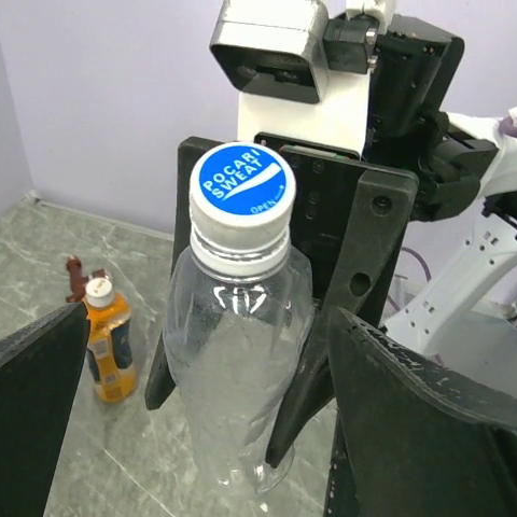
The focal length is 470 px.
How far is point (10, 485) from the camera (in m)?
0.096
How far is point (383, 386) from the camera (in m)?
0.095
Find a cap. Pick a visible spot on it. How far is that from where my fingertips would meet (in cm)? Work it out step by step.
Where the fingertips would meet: pixel (206, 316), depth ≈ 14.9 cm
Cap: pixel (241, 182), depth ≈ 12.9 cm
Forward = object depth - fingertip depth = 12.9 - 14.9 = -2.0 cm
Right of the fingertips ≈ 1.0 cm
Down from the fingertips ≈ -3.9 cm
Distance = √(forward² + right² + down²) = √((-2.0)² + 1.0² + (-3.9)²) = 4.5 cm
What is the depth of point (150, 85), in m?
0.782
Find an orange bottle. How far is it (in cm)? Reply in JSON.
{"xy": [111, 363], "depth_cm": 59.5}
